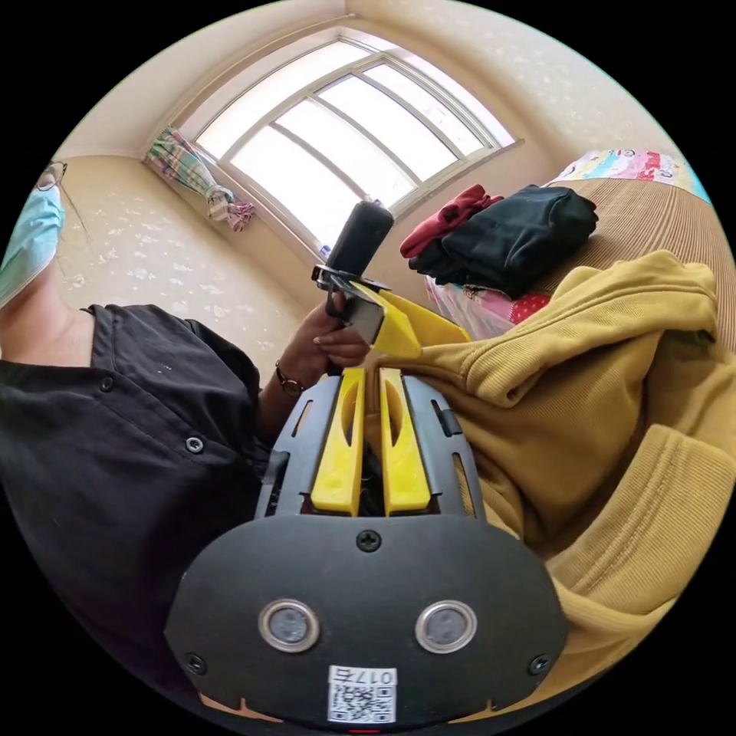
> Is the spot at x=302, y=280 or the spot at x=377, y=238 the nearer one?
spot at x=377, y=238
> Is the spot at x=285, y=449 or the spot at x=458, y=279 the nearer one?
spot at x=285, y=449
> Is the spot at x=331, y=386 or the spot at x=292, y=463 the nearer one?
spot at x=292, y=463
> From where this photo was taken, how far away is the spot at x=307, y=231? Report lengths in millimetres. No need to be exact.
1165
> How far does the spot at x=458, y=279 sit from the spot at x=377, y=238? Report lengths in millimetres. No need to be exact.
426
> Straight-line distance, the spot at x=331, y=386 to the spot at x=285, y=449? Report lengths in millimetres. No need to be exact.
40
